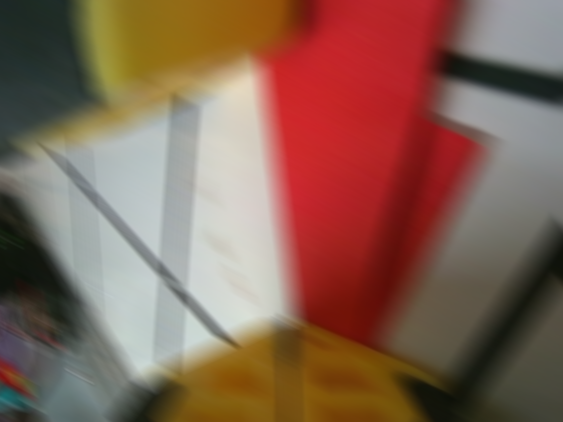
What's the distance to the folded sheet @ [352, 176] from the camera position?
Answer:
That's 7.3 centimeters.
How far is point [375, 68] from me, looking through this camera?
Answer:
Maybe 6.3 centimeters.
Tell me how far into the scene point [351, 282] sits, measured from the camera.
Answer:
7.9 centimeters from the camera.
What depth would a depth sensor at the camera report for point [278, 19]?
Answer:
About 6.6 centimeters.
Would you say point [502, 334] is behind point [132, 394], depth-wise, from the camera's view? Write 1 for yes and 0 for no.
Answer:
0
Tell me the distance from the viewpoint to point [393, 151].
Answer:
Estimated at 6.5 centimeters.
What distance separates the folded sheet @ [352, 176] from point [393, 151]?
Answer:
Somewhere around 1.1 centimeters.
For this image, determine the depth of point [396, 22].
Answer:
5.8 centimeters or so.
